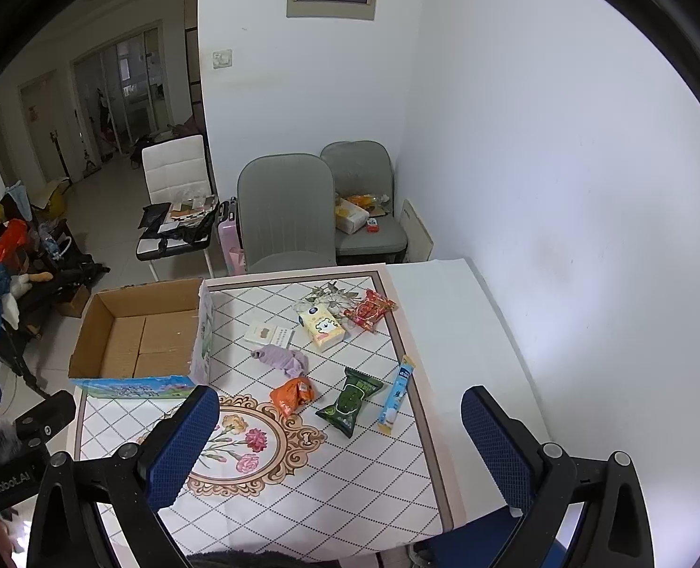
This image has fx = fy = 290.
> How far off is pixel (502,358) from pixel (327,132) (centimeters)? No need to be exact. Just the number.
125
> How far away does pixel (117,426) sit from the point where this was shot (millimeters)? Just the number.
426
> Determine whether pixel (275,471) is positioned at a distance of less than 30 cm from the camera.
Nope
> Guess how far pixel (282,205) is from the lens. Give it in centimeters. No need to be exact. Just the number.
109
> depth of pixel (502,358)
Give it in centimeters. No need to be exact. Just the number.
65
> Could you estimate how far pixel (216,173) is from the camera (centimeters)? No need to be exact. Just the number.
135
